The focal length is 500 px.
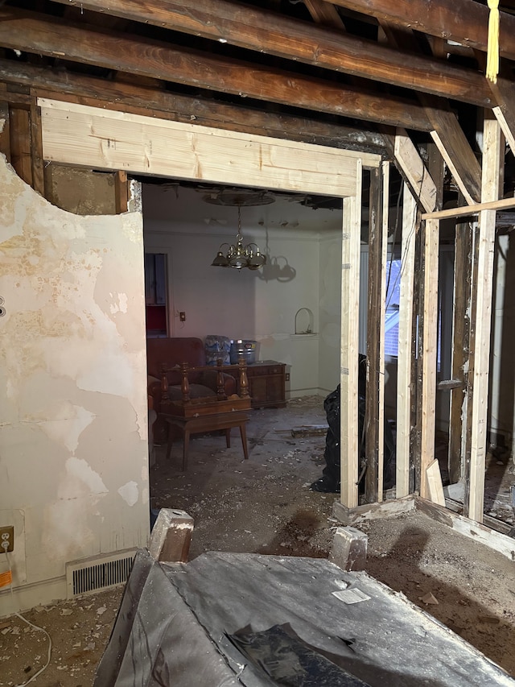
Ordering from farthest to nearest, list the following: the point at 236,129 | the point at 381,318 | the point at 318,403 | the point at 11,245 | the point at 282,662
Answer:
the point at 318,403, the point at 381,318, the point at 236,129, the point at 11,245, the point at 282,662

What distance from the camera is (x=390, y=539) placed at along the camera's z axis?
10.8ft

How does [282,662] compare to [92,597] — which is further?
[92,597]

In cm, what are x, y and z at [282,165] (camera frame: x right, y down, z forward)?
(15, -110, 308)

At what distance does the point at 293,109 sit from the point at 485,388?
214 centimetres

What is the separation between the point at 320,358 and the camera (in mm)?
8281

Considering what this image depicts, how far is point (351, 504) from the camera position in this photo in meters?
3.50

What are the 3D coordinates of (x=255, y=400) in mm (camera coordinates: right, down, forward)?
(-29, 829, 7250)

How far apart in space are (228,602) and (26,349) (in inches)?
63.1

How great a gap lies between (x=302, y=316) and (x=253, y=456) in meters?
3.62

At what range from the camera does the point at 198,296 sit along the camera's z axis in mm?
7457

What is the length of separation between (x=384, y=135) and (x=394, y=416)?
3984 millimetres

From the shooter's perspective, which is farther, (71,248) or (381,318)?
(381,318)

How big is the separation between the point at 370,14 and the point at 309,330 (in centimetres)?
663

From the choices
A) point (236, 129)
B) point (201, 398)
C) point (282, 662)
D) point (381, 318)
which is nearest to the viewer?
point (282, 662)

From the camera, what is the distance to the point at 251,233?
25.1ft

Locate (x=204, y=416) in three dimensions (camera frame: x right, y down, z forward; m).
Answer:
(-0.49, 0.69, 4.68)

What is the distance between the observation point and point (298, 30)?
6.35ft

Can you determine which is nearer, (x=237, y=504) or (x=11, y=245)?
(x=11, y=245)

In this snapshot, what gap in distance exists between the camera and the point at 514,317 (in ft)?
17.0

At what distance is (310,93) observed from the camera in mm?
2492

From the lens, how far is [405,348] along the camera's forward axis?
3590 millimetres

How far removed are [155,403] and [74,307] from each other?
110 inches
